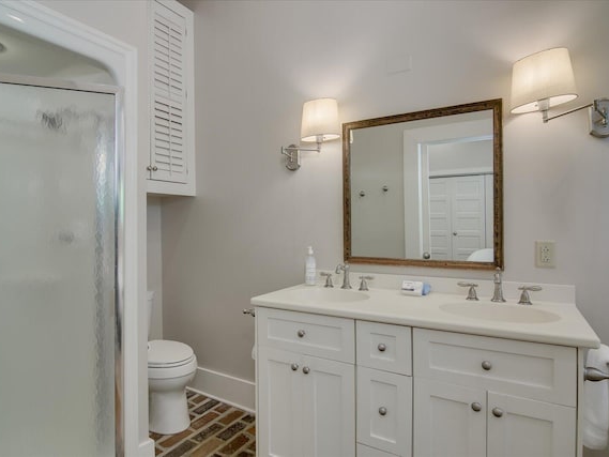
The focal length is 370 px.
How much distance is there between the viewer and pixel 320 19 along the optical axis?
2.21 meters

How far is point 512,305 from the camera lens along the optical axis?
164 centimetres

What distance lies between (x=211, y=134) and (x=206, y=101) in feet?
0.83

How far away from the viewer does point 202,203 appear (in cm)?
270

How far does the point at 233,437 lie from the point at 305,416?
0.78 meters

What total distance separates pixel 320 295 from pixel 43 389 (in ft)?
4.26

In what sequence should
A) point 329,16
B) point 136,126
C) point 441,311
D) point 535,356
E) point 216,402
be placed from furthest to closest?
1. point 216,402
2. point 329,16
3. point 136,126
4. point 441,311
5. point 535,356

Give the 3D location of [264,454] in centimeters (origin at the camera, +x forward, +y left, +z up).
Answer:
(171, 18, -104)

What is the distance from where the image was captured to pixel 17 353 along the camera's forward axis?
1358mm

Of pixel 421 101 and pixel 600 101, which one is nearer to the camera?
pixel 600 101

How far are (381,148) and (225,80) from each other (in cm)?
127

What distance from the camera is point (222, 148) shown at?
2.61m

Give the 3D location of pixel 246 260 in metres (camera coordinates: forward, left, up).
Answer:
(2.52, 0.40, -0.22)

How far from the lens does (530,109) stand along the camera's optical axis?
1.67m

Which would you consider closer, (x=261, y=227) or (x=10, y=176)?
(x=10, y=176)

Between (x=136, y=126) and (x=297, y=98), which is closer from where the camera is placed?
(x=136, y=126)

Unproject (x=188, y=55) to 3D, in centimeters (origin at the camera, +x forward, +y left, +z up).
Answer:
(267, 84, 126)

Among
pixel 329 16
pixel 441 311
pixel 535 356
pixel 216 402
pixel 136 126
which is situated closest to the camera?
pixel 535 356

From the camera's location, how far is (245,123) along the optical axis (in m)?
2.50

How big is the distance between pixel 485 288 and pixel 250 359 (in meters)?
1.54

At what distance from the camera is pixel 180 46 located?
261 cm

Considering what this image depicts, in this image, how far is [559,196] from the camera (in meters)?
1.64

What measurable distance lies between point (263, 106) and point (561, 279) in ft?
6.19
